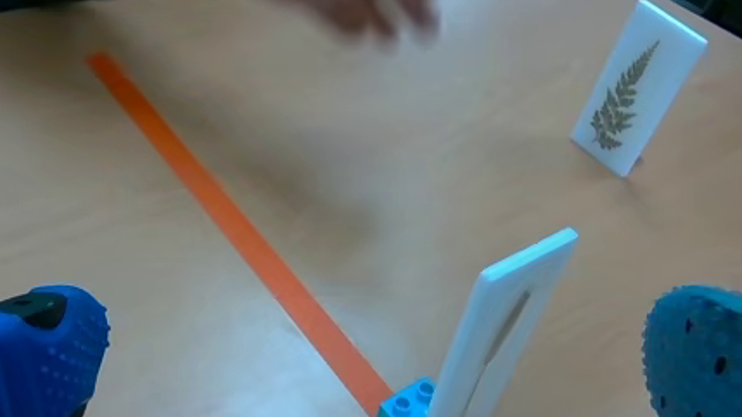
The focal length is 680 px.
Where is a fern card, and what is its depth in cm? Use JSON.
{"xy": [633, 90], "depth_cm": 47.9}
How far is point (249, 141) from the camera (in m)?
0.487
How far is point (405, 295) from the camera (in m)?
0.410
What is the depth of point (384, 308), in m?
0.401
